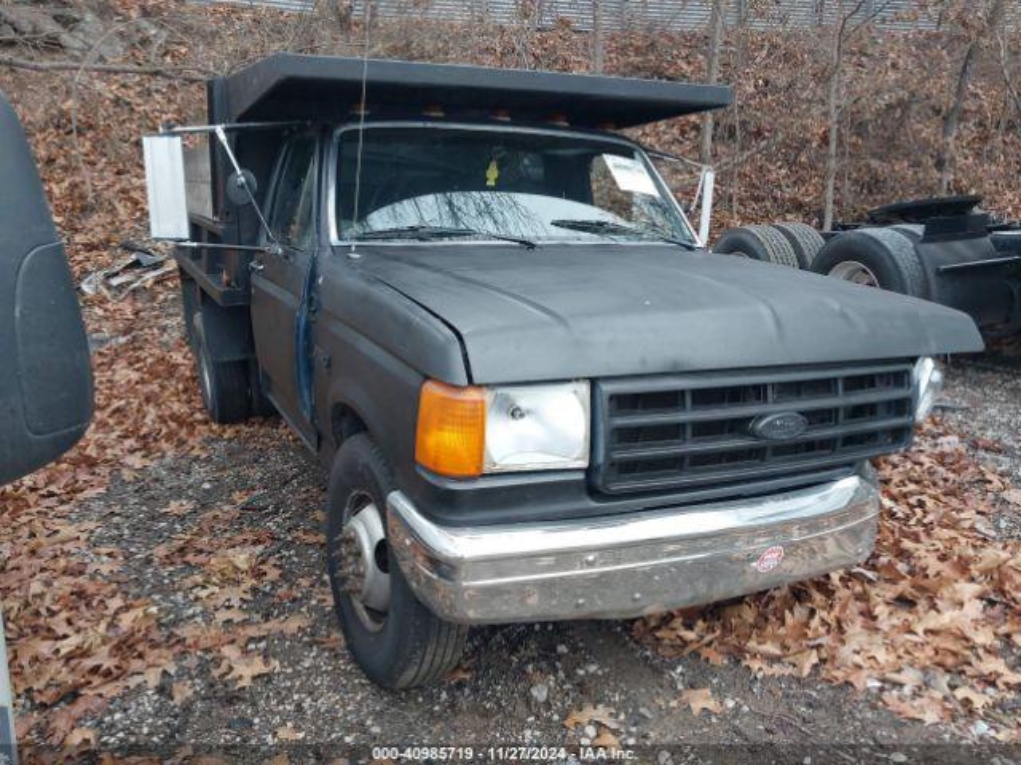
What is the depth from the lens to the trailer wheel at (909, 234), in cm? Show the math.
Opposite edges: (892, 225), (919, 242)
Physical size parallel to the image plane ≈ 25.7 cm
Size in the image = √((919 - 892)² + (242 - 225)²) = 32 px
Focal length ≈ 810 px
Depth = focal length × physical size / size in the image = 810 × 25.7 / 32 = 650.5 cm
